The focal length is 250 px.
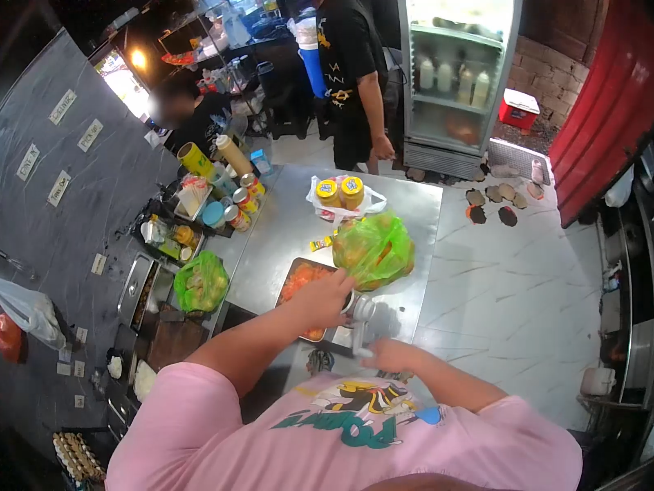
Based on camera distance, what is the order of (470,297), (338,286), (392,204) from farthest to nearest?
(470,297)
(392,204)
(338,286)

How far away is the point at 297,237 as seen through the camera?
0.98 metres

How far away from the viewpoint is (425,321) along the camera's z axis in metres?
1.39

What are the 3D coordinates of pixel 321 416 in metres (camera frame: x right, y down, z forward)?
(-0.009, 0.208, 0.253)

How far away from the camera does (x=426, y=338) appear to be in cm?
134.3

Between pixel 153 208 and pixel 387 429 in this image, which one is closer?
pixel 387 429

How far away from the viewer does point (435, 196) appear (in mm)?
853

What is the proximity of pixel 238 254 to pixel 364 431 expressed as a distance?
850 mm

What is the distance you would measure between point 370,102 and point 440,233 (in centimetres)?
109.0

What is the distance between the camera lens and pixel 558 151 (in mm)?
1251

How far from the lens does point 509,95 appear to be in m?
1.76

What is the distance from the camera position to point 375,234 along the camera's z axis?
2.524ft

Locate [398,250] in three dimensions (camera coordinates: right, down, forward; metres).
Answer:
(0.205, 0.014, 0.700)

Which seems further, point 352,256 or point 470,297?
point 470,297

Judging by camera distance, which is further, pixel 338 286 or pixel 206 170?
pixel 206 170

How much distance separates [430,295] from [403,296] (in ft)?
2.60

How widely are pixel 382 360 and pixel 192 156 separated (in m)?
0.94

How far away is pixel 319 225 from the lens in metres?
1.03

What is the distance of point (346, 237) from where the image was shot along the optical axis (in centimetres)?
76.9

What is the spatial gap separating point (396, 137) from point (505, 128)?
139.7cm

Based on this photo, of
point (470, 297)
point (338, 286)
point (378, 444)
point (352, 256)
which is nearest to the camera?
point (378, 444)

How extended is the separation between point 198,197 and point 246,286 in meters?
0.42

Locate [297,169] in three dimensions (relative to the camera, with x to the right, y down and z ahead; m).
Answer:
(-0.132, -0.338, 1.080)
